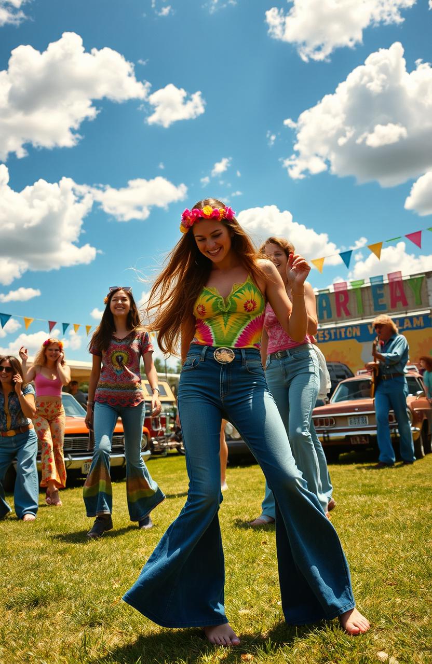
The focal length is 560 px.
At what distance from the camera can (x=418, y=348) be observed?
28625 mm

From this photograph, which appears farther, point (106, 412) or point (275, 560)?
point (106, 412)

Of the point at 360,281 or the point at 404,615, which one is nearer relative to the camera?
the point at 404,615

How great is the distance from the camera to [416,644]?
86.3 inches

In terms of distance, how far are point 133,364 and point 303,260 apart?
108 inches

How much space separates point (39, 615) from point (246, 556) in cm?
138

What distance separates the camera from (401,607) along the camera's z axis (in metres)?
2.57

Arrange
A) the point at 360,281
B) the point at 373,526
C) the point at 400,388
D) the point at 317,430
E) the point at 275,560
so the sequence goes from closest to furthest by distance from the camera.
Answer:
the point at 275,560 < the point at 373,526 < the point at 400,388 < the point at 317,430 < the point at 360,281

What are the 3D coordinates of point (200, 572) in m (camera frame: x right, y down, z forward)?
(-0.07, 1.06, 2.47)

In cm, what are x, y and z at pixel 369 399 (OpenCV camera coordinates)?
(275, 121, 1005)

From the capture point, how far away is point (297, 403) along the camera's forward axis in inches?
171

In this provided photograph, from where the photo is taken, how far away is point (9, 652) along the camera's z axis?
2480 mm

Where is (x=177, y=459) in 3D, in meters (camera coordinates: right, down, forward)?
(-0.98, 3.29, 14.45)

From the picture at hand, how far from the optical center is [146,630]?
8.60ft

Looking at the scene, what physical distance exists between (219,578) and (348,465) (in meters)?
7.46

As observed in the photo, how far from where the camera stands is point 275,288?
2.77 meters

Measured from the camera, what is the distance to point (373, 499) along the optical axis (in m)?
5.49

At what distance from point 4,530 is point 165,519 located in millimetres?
1508

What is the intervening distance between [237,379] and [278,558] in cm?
81

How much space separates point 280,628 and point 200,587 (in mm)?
407

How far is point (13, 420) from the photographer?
6305 millimetres

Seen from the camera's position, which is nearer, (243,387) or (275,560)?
(243,387)

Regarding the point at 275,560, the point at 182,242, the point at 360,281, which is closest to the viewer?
the point at 182,242
